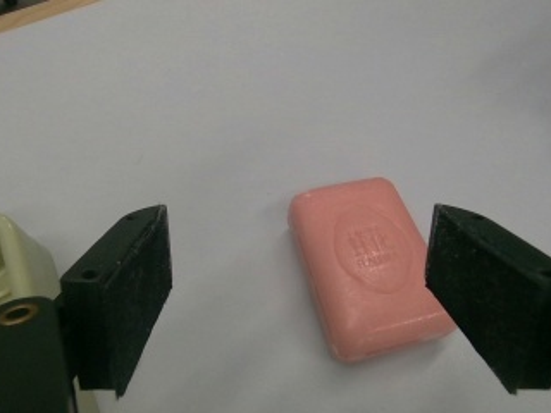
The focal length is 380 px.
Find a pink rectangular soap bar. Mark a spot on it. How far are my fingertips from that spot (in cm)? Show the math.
Where the fingertips would meet: pixel (292, 231), depth ≈ 11.4 cm
Pink rectangular soap bar: pixel (369, 267), depth ≈ 15.5 cm
Forward = object depth − fingertip depth = 15.5 − 11.4 = 4.1 cm
Right of the fingertips ≈ 3.6 cm
Down from the fingertips ≈ 1.8 cm
Straight-line distance = √(forward² + right² + down²) = √(4.1² + 3.6² + 1.8²) = 5.7 cm
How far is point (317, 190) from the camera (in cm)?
17.8
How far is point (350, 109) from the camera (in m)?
0.25
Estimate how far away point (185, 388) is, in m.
0.15
